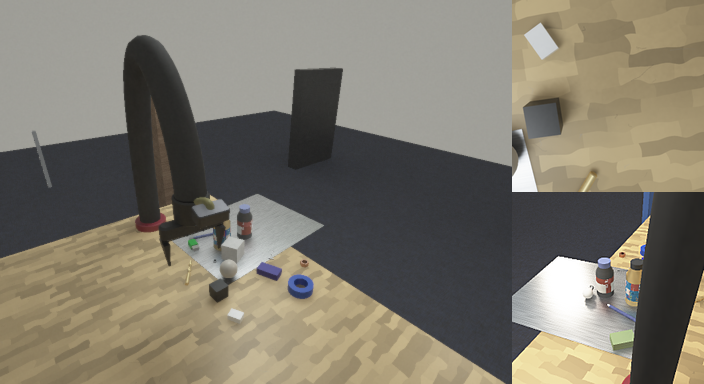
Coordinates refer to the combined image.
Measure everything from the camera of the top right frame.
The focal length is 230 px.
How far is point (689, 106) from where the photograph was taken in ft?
0.825

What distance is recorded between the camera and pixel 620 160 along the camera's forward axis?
25.2cm

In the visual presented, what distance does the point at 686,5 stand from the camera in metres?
0.235

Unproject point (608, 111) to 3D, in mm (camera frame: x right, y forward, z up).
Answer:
(0, 242, -16)

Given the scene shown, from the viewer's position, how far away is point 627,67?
0.237 metres

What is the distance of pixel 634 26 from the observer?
232 millimetres

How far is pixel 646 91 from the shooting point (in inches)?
9.58

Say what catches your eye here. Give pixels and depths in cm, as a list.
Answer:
- block [543, 118]: 20.4 cm

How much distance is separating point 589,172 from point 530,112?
0.098 m

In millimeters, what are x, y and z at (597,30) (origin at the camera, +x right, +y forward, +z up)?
(-10, 228, 65)

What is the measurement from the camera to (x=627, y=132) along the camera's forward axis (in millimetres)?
248

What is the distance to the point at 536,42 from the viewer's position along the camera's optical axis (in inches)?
8.29

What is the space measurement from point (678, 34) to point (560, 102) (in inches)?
5.42

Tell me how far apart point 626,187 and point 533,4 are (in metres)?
0.217

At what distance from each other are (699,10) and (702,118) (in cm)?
11.0
